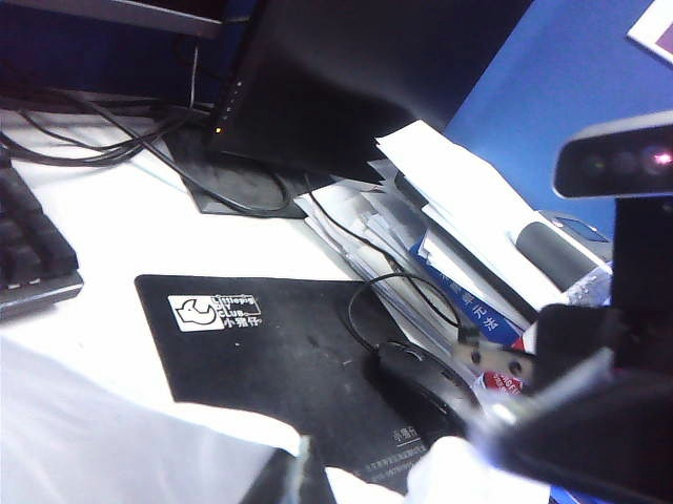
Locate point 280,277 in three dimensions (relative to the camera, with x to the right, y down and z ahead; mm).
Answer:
(-60, 22, 436)

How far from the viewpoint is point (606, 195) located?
0.553 ft

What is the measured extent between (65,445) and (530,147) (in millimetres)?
628

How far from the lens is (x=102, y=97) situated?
1.675ft

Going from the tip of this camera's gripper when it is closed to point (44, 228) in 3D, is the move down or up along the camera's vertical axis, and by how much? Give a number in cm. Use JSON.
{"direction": "up", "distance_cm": 5.2}

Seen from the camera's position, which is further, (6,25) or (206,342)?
(6,25)

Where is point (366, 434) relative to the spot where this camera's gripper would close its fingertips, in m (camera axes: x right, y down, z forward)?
(0.024, 0.094, 0.252)

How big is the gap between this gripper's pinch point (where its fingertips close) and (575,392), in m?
0.08

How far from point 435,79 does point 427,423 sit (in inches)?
15.63

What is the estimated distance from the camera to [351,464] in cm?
31.9

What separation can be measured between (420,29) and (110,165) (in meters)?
0.34

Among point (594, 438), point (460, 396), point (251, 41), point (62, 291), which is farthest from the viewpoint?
point (251, 41)

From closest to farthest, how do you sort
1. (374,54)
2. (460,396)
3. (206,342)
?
1. (206,342)
2. (460,396)
3. (374,54)

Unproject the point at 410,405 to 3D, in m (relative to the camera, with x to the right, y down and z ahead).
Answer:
(0.052, 0.122, 0.381)

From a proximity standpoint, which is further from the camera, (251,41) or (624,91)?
(624,91)

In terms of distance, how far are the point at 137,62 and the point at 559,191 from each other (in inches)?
19.54

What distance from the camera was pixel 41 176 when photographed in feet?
1.22

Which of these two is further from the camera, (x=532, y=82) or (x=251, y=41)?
(x=532, y=82)

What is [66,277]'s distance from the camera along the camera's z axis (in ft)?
0.89

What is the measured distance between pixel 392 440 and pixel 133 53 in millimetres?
465

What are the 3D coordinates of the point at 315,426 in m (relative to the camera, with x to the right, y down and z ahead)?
(-0.020, 0.119, 0.327)

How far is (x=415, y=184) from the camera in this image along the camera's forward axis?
462 mm

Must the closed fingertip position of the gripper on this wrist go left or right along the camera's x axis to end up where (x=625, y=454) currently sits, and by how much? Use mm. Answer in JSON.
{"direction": "right", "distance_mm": 83}

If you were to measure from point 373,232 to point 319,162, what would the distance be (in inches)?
4.64

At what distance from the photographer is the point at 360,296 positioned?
0.48 meters

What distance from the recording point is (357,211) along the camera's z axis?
1.869ft

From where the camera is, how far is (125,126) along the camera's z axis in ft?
1.44
